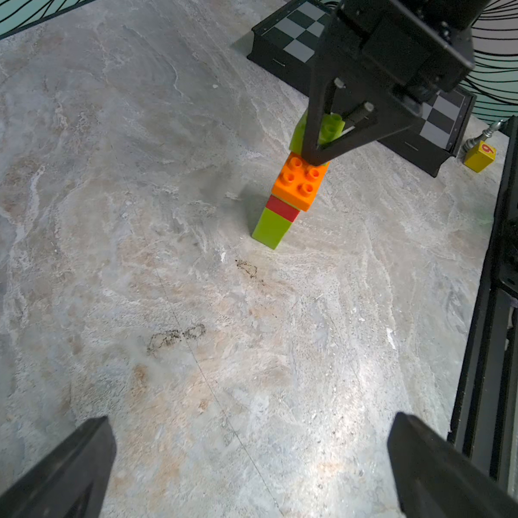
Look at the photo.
If the hand keeps moving straight where it points, how far until the fingertips are level with the small lime green lego brick near (270, 229)?
A. 161 millimetres
B. 232 millimetres
B.
Which way should the end effector shift to line up with the small lime green lego brick near (270, 229), left or right?
A. right
B. left
A.
